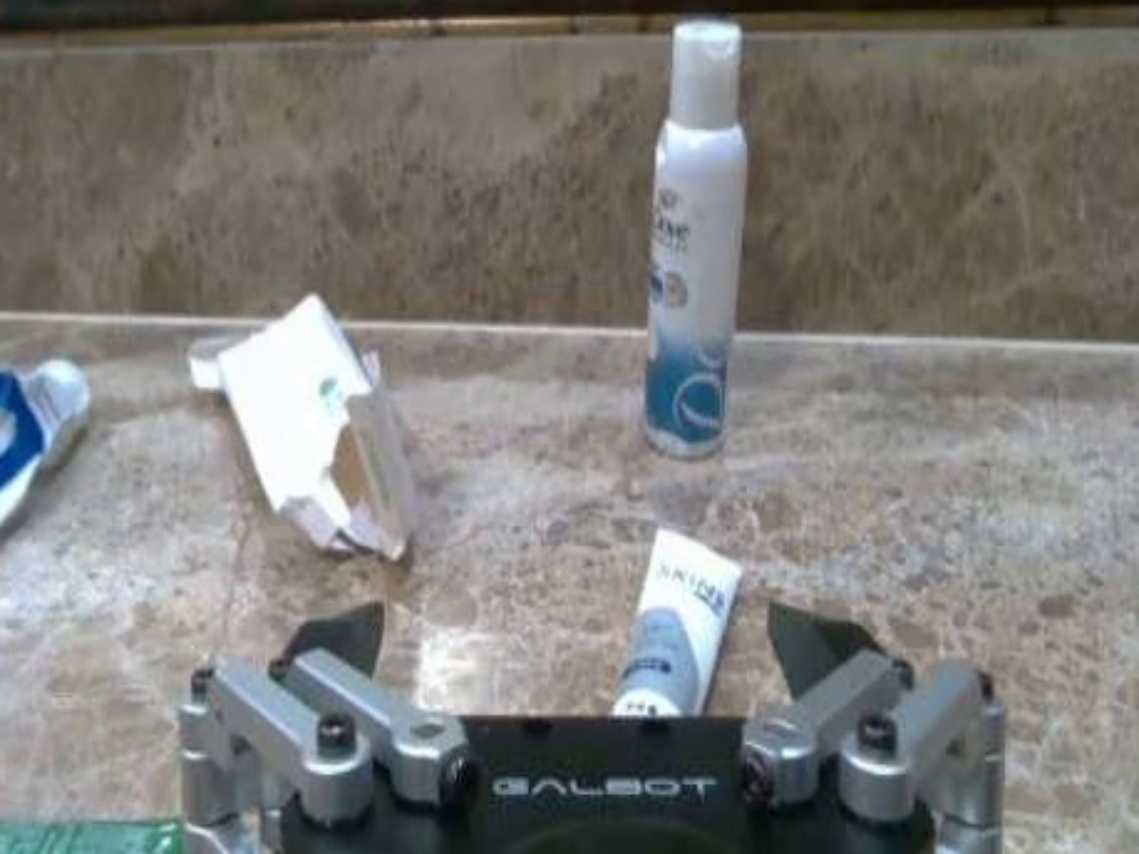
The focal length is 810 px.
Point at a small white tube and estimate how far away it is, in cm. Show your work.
Location: (683, 621)
Endpoints: (635, 620), (722, 642)
Apparent size = √((722 - 635)² + (642 - 620)²) = 90 px
Physical size ≈ 3.0 cm
Depth = focal length · physical size / apparent size = 810 · 3.0 / 90 = 27.0 cm
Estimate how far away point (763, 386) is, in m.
0.402
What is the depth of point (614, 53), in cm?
41.4
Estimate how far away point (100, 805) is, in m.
0.243
